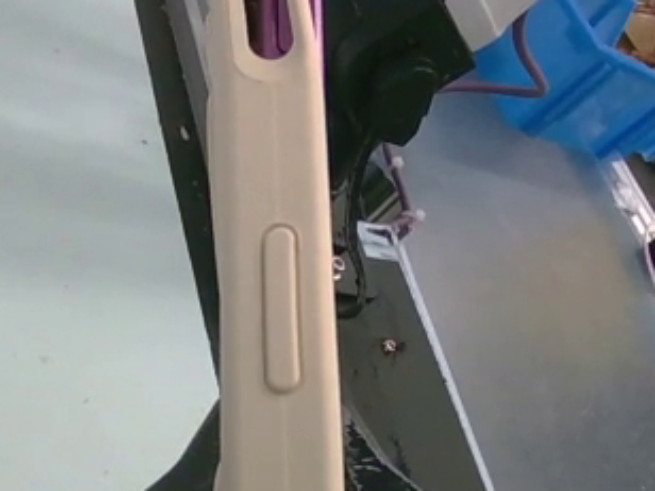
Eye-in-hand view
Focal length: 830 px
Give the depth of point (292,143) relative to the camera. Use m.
0.089
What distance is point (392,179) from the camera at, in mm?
584
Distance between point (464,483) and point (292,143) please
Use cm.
39.6
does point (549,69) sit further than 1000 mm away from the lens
Nope
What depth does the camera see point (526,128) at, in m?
0.831
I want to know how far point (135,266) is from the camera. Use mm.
403
